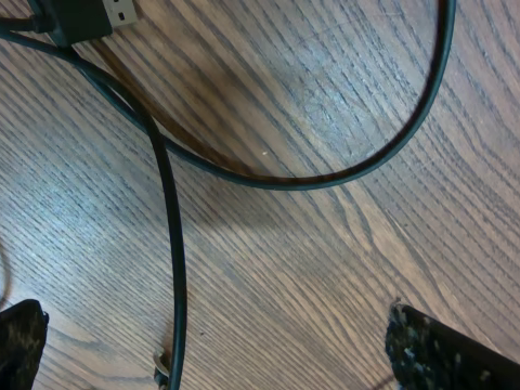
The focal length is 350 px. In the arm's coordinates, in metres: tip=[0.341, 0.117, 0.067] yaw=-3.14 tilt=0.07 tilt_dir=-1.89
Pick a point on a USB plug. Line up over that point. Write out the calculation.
USB plug: at (93, 16)
Spot straight below the gripper: (213, 206)
Offset right in the picture ≈ -0.041 m
Offset up in the picture ≈ 0.077 m
Picture right, in the arm's axes = (cos(yaw), sin(yaw)) = (cos(-3.14), sin(-3.14)) = (-1.000, -0.002)
Picture up, in the arm's axes = (-sin(yaw), cos(yaw)) = (0.002, -1.000)
Move = offset right × picture right + offset up × picture up = -0.041 × (-1.000, -0.002) + 0.077 × (0.002, -1.000) = (0.041, -0.077) m
Goal = tip + move = (0.341, 0.117) + (0.041, -0.077) = (0.382, 0.040) m
Distance to move = √(0.041² + (-0.077)²) = 0.087 m
Lined up to begin with (within 0.02 m)? 0.087 ≥ 0.02, so no
